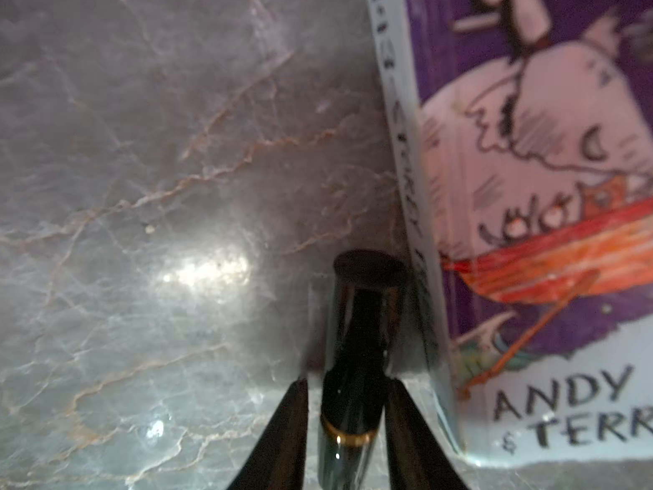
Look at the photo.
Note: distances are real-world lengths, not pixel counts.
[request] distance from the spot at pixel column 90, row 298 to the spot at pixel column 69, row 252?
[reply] 1.4 cm
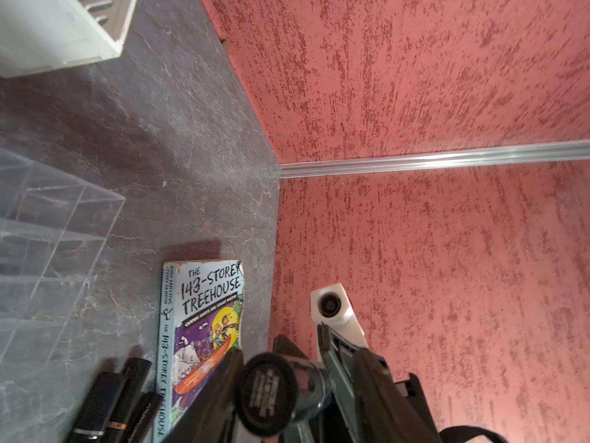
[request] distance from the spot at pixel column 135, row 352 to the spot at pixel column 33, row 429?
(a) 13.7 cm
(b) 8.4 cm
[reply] (b) 8.4 cm
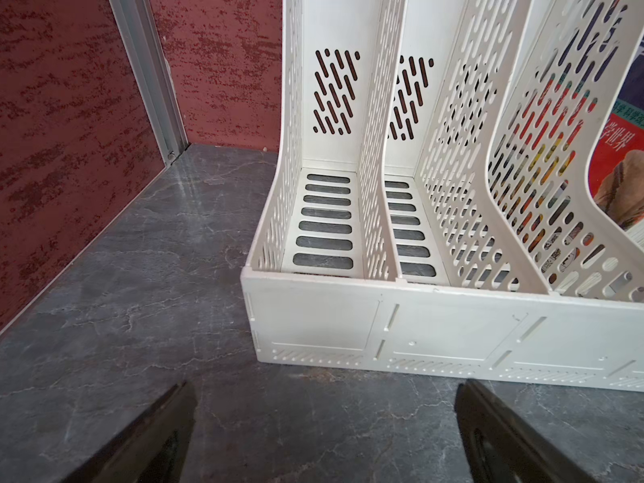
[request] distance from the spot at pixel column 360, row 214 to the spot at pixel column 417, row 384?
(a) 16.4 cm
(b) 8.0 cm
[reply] (a) 16.4 cm
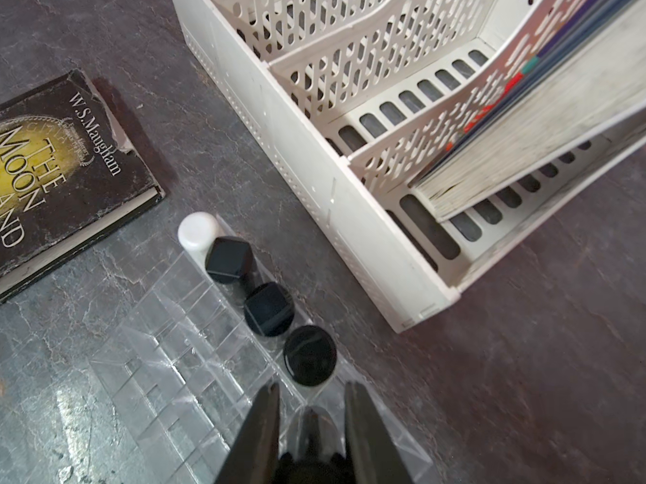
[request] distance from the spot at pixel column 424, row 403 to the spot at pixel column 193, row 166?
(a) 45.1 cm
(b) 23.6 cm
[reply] (b) 23.6 cm
